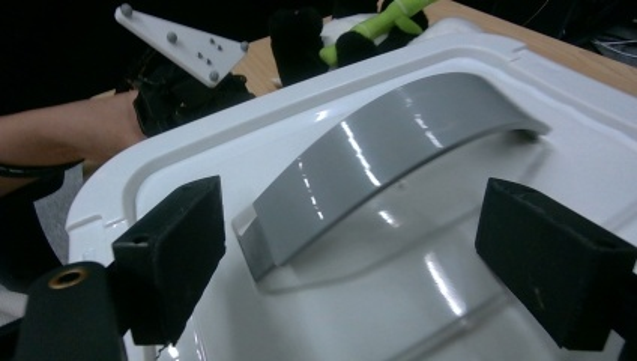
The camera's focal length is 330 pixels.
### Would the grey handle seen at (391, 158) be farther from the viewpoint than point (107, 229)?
Nope.

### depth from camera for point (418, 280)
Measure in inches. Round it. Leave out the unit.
4

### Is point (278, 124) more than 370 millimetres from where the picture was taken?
Nope.

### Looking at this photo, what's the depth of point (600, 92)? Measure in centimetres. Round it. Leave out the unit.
16

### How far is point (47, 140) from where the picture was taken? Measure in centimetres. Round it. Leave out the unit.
28

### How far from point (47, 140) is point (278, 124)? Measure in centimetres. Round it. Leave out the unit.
24

